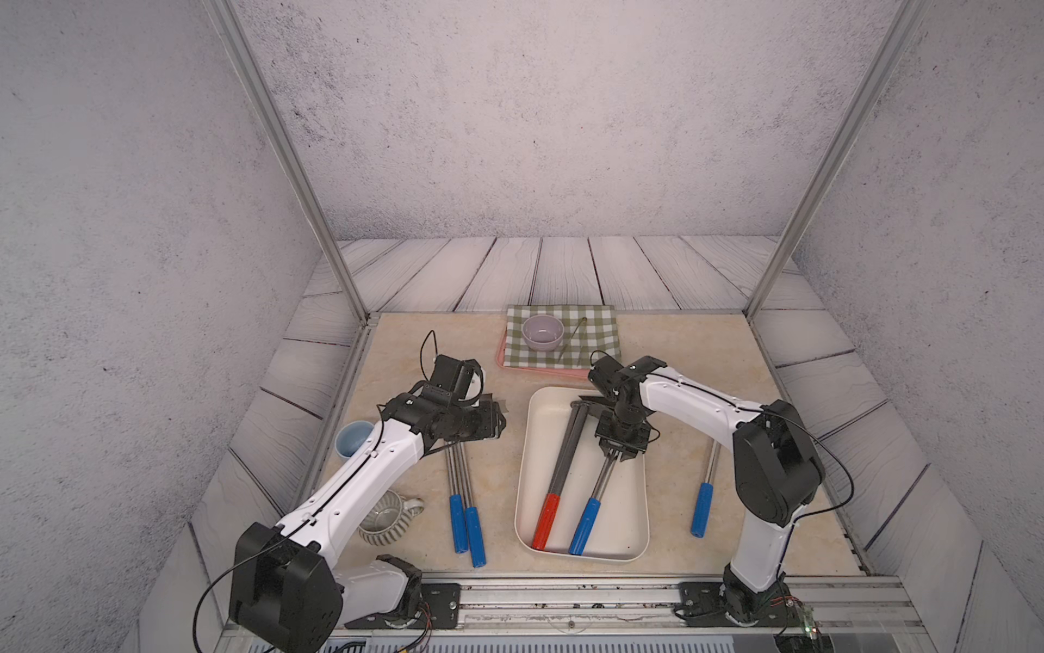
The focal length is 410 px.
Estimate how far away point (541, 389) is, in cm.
96.5
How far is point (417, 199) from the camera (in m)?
1.000
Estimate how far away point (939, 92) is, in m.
0.683
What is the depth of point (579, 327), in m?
1.186
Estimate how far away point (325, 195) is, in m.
0.987
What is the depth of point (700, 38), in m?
0.758
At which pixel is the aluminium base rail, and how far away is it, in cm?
(490, 608), 75.8 cm
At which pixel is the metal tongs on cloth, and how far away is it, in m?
(583, 321), 1.200 m
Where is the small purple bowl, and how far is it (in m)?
(542, 332), 1.140 m
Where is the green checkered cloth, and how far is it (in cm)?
(580, 323), 119.5 cm
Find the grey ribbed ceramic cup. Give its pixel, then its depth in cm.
(386, 527), 77.0 cm
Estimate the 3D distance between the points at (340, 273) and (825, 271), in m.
1.221
